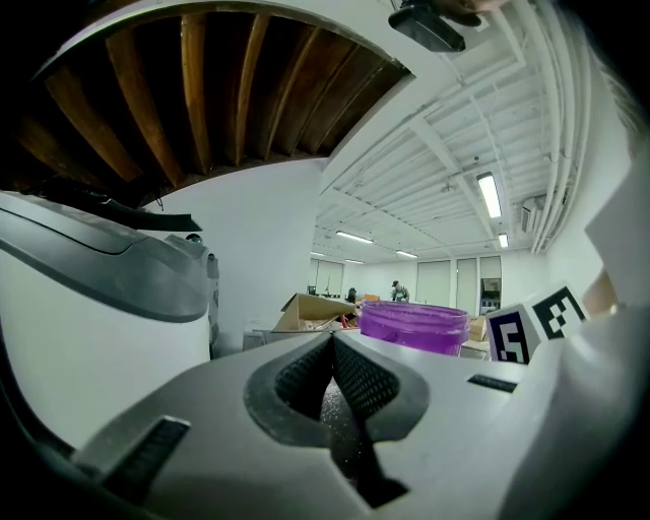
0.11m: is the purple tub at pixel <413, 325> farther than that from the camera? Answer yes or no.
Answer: Yes.
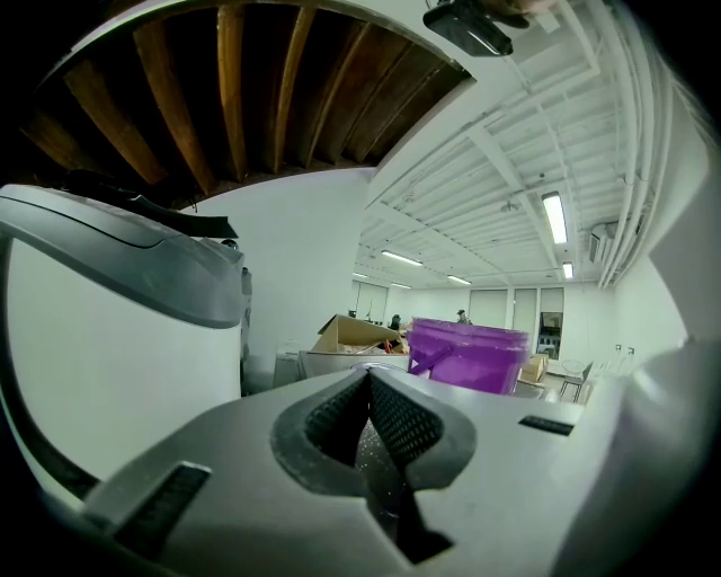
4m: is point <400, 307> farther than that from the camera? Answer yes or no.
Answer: Yes.
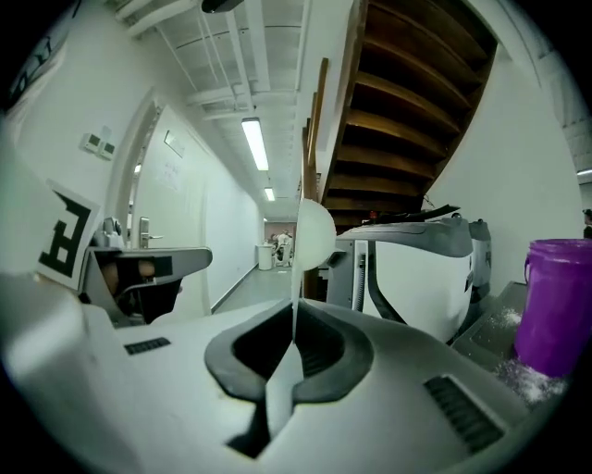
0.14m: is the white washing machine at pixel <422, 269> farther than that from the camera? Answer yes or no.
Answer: Yes.
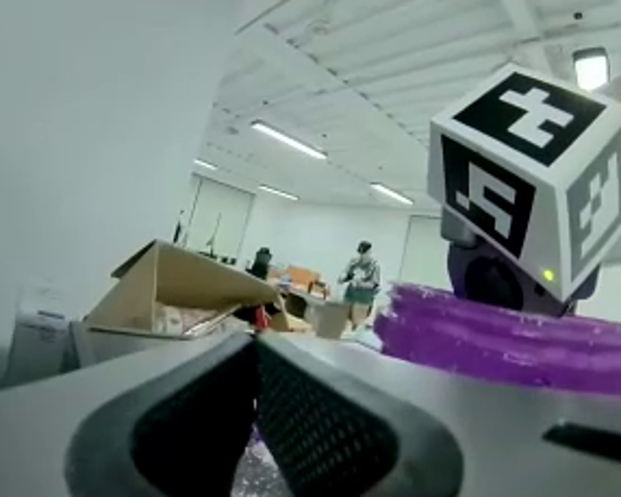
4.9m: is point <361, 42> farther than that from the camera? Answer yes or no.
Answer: No.
